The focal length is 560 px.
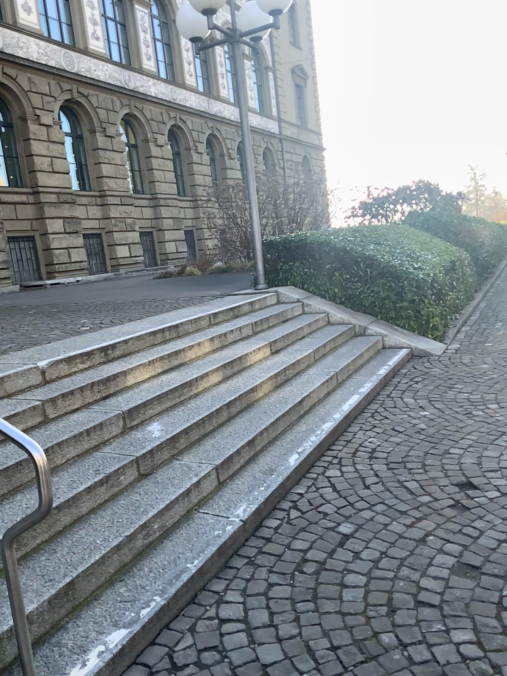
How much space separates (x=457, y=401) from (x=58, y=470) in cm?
330

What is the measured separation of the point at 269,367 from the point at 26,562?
9.05ft

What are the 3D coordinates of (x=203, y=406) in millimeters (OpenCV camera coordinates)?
(-356, 554, 4070)

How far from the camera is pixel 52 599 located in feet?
7.26

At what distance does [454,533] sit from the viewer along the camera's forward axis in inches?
111

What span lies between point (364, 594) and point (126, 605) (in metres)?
1.00

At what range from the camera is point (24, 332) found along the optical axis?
477 cm

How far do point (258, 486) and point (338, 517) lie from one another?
509 millimetres

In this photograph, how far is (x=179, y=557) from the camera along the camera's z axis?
2.64 meters

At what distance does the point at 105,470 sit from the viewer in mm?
3072

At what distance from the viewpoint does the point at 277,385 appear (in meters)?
4.86

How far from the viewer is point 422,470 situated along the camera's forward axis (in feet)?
11.7

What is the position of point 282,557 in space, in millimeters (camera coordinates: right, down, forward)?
(147, 1105, 2729)

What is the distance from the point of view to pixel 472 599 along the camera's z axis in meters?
2.30

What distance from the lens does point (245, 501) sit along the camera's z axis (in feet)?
10.2

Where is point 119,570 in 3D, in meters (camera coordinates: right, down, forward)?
(-0.61, 1.09, 2.54)

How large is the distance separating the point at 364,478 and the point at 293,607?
51.0 inches

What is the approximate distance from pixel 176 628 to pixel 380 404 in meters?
3.00
